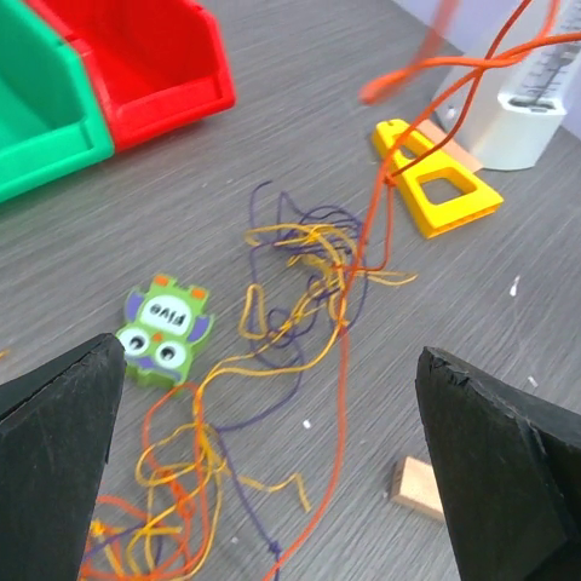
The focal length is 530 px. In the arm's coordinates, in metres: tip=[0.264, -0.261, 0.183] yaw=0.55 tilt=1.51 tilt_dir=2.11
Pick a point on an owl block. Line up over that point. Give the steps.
Owl block: pixel (164, 333)
Going straight down, the gripper lands at: (197, 508)
Gap right in the image: about -0.032 m
Gap up in the image: about 0.093 m
Image right, in the arm's axes = (cos(yaw), sin(yaw)) = (cos(0.55), sin(0.55)) = (0.853, 0.523)
Image up, in the arm's axes = (-sin(yaw), cos(yaw)) = (-0.523, 0.853)
Move = gap right * image right + gap up * image up = -0.032 * (0.853, 0.523) + 0.093 * (-0.523, 0.853) = (-0.076, 0.063) m
New position = tip + move = (0.264, -0.261) + (-0.076, 0.063) = (0.188, -0.198) m
Length of the move = sqrt((-0.076)^2 + 0.063^2) = 0.099 m
Already lined up (within 0.02 m)? 0.099 >= 0.02, so no
